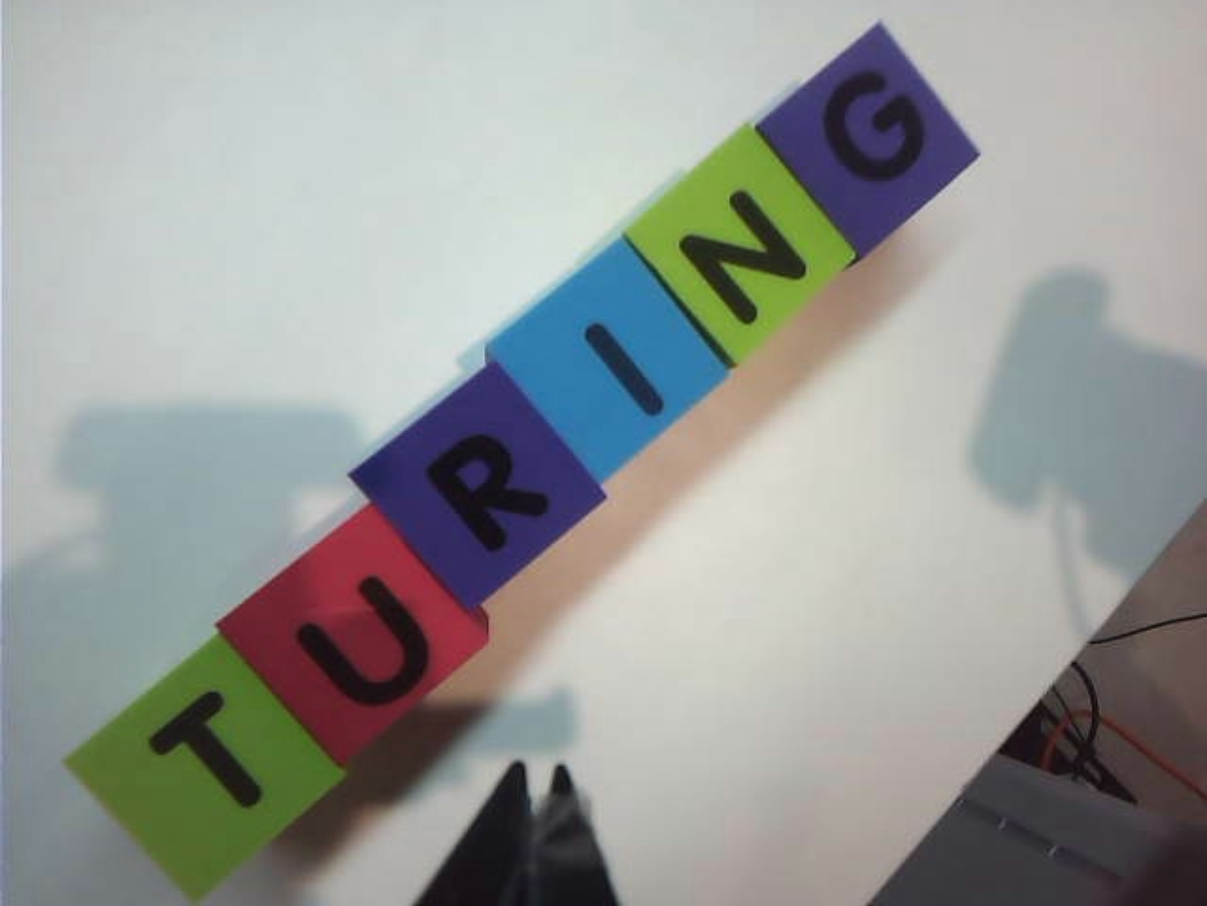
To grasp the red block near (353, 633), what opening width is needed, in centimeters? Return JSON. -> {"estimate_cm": 5.0}
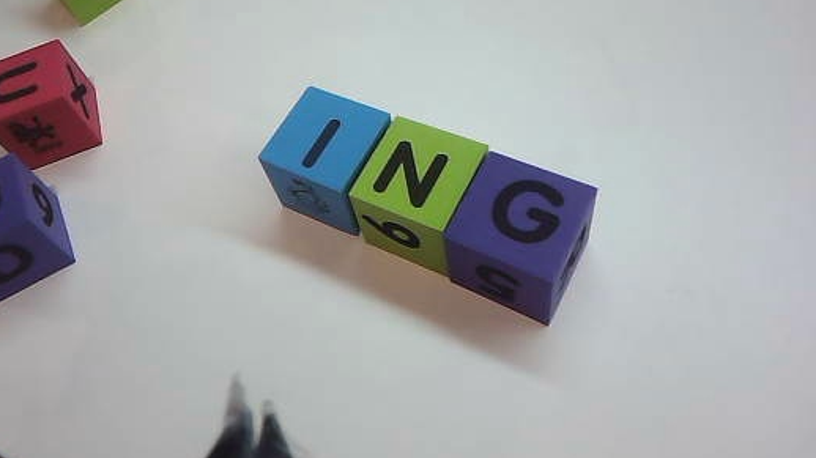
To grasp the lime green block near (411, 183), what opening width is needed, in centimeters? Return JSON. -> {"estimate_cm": 4.8}
